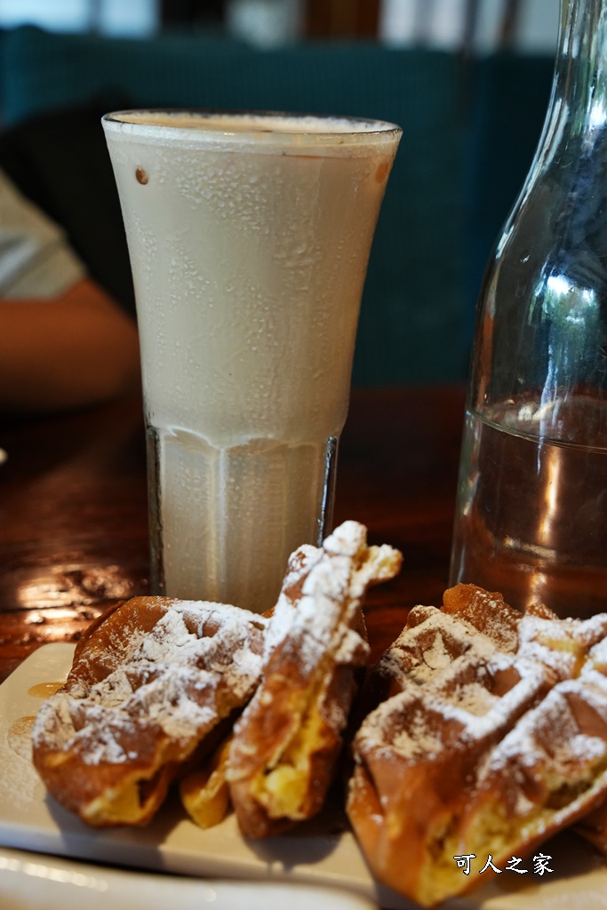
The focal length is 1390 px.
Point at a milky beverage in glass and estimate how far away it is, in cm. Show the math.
Position in the image: (245, 331)
Edge pixels: (231, 600), (257, 115)
Size in the image = sqrt((257 - 231)^2 + (600 - 115)^2) = 486 px
True size: about 14.6 cm
Distance from the camera = focal length * true size / size in the image = 1390 * 14.6 / 486 = 41.8 cm
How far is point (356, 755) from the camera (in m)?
0.334
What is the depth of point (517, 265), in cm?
45.9
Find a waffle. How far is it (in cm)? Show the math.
Position in the image: (304, 682)
Edge pixels: (258, 835), (353, 522)
Size in the image = sqrt((353 - 258)^2 + (835 - 522)^2) = 327 px
True size: about 7.7 cm
Distance from the camera = focal length * true size / size in the image = 1390 * 7.7 / 327 = 32.7 cm
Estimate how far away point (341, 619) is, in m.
0.334
